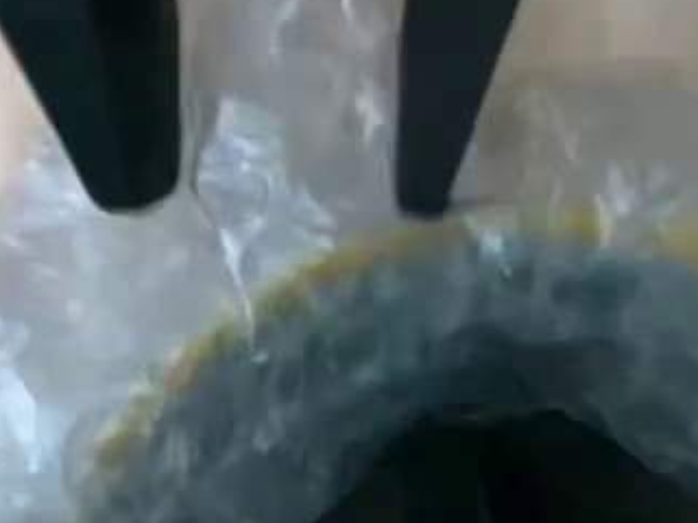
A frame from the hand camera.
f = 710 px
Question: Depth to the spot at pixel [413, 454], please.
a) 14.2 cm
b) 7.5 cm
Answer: b

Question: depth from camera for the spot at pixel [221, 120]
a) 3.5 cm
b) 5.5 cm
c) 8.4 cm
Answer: c

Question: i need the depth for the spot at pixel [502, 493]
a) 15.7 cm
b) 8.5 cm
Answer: b

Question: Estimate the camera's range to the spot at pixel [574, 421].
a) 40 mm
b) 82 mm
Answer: b

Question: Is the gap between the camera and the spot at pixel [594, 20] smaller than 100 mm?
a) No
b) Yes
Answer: a

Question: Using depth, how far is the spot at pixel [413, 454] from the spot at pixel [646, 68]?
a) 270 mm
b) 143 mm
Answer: b

